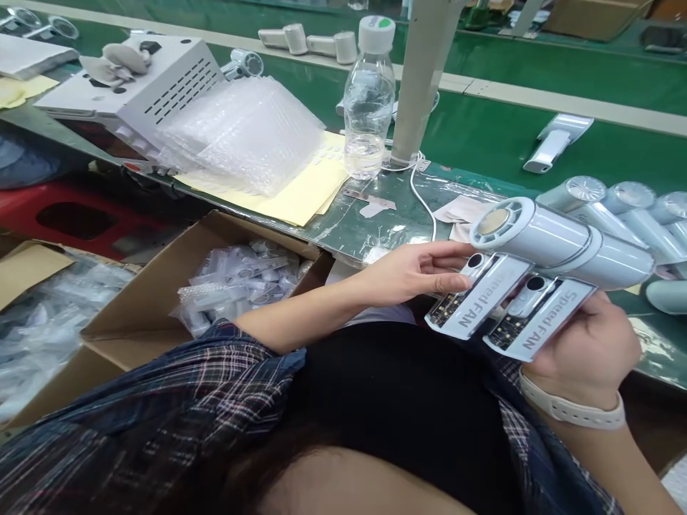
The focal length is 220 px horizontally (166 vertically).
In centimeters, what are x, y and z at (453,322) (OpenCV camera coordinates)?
(9.3, 7.3, 18.3)

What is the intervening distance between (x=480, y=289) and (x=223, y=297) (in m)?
0.846

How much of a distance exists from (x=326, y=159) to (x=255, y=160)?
0.124 metres

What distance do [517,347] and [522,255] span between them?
107mm

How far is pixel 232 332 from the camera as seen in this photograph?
0.885 ft

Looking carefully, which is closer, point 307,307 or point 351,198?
point 307,307

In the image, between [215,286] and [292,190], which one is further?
[215,286]

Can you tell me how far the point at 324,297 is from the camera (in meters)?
0.233

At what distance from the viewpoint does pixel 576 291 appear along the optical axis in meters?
0.168

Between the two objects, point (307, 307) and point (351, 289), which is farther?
point (307, 307)

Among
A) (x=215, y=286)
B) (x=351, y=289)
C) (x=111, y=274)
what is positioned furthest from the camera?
(x=111, y=274)

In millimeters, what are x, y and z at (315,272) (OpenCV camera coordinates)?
(-76, 53, 627)

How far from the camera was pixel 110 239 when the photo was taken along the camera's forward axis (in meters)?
1.346

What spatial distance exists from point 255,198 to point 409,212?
0.266 metres

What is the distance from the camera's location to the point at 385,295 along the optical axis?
0.198m

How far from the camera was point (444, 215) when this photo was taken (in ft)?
1.148

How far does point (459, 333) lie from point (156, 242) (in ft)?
5.358

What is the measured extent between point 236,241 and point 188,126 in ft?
2.019

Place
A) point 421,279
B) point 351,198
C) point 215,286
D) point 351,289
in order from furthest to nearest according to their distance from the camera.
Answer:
point 215,286
point 351,198
point 351,289
point 421,279

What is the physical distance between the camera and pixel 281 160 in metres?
0.399

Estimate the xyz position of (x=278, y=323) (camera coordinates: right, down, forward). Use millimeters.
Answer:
(-72, 98, 258)

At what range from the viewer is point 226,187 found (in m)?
0.406

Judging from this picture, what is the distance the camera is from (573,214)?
0.305 metres
